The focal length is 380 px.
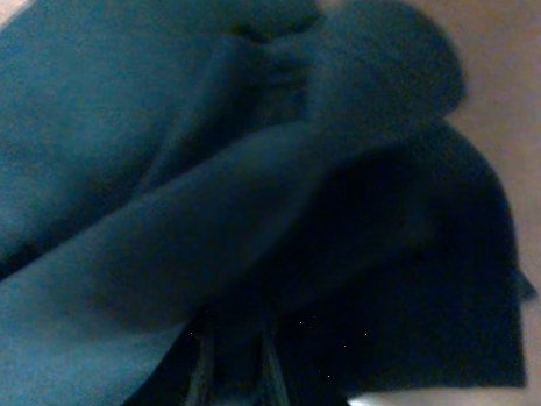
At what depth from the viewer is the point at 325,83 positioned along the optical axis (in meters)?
0.090

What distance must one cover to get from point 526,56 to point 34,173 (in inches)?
5.21

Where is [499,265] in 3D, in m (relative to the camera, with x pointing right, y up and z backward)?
(0.051, -0.014, -0.089)

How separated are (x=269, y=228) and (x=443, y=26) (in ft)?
0.199

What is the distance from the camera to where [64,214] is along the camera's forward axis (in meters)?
0.110

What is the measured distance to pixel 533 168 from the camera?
8.6cm

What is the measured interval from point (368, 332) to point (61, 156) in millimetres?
100

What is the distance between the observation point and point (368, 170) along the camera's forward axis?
3.60 inches

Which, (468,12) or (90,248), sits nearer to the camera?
(468,12)

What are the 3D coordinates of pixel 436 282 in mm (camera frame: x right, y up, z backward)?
(39, -19, -92)

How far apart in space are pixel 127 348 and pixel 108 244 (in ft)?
0.102

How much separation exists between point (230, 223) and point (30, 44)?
0.267 ft

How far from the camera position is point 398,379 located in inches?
3.74

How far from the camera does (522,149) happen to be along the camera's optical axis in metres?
0.086

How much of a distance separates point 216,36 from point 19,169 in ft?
0.244

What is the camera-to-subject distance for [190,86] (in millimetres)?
99

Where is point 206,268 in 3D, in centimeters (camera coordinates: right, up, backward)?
(-1.7, -1.7, -10.1)

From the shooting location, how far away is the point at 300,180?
0.093 metres

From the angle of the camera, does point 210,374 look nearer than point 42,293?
Yes

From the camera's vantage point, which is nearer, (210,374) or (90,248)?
(210,374)

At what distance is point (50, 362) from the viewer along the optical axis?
0.112 meters
